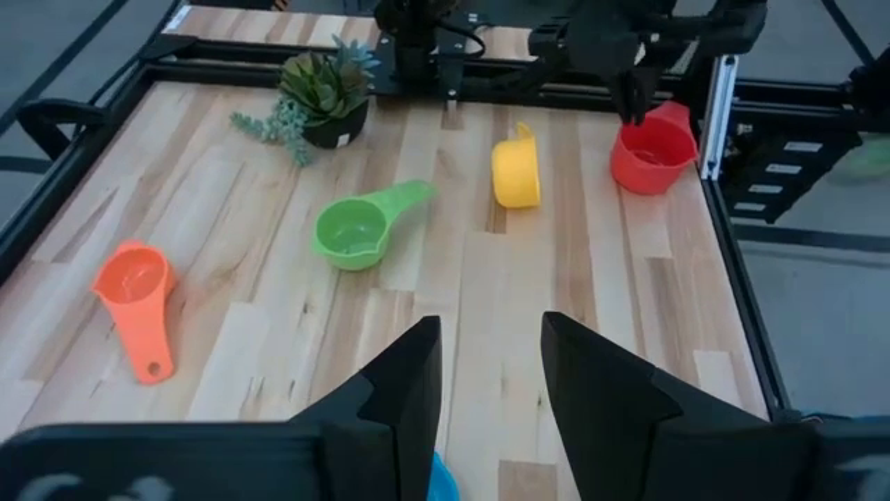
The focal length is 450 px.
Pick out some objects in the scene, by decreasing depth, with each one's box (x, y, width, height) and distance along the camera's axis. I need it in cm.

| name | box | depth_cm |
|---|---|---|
| potted succulent plant | [231, 36, 149, 130] | 47.9 |
| green measuring cup | [313, 181, 122, 90] | 46.7 |
| yellow measuring cup | [492, 122, 49, 87] | 46.3 |
| orange measuring cup | [93, 241, 82, 143] | 42.3 |

